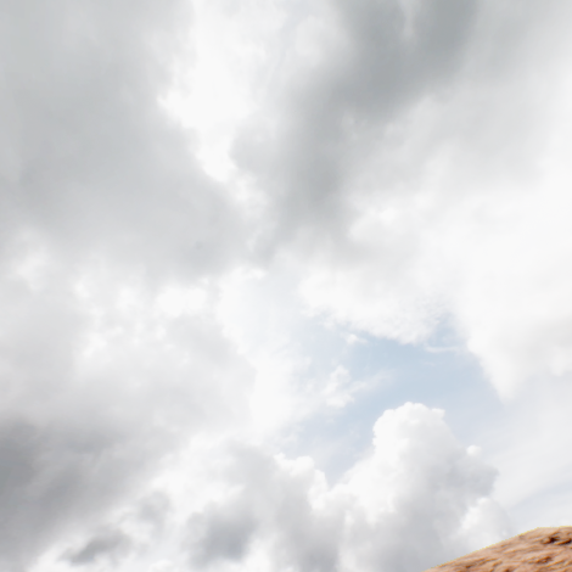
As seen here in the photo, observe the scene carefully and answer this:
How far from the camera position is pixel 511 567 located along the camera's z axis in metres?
14.6

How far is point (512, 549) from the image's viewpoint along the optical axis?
55.2 ft

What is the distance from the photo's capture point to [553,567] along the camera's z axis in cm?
1391

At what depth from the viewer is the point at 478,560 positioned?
16.2 meters

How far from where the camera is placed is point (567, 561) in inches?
558

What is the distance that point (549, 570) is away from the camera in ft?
45.3

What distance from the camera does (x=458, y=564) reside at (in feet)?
54.1
